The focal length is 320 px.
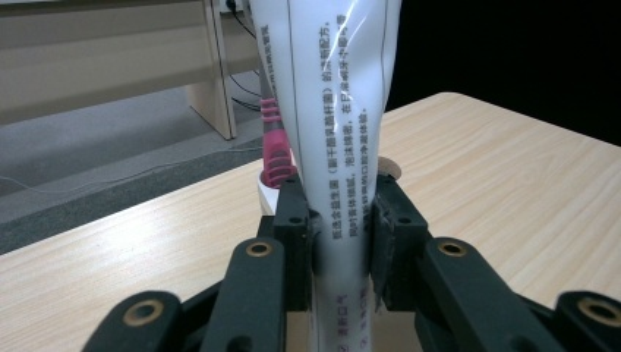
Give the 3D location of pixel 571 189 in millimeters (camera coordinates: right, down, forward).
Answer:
(244, 13, 292)

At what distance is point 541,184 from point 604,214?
0.166ft

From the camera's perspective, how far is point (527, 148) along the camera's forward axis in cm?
34.9

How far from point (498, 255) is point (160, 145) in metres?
1.62

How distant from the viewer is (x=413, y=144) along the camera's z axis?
0.36 metres

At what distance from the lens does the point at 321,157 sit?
8.1 cm

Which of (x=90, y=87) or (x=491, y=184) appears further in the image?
(x=90, y=87)

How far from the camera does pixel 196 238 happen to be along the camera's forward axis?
0.797 ft

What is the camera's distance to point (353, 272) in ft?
0.29

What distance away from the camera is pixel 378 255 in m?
0.09

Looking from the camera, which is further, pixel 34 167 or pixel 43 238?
pixel 34 167

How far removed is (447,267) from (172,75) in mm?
1437

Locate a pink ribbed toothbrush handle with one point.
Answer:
[273, 144]

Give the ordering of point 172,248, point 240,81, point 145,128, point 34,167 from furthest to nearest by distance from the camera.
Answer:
point 240,81 > point 145,128 > point 34,167 > point 172,248

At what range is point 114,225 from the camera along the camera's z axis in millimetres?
255

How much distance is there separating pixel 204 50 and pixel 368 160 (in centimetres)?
142.0

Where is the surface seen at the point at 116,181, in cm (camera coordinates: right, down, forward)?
(-82.0, 2.4, 134.3)

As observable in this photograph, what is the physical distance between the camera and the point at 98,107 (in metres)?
1.93

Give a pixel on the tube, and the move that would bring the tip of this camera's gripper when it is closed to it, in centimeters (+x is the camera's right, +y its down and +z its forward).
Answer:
(344, 147), offset (-0.2, -1.4, -3.2)
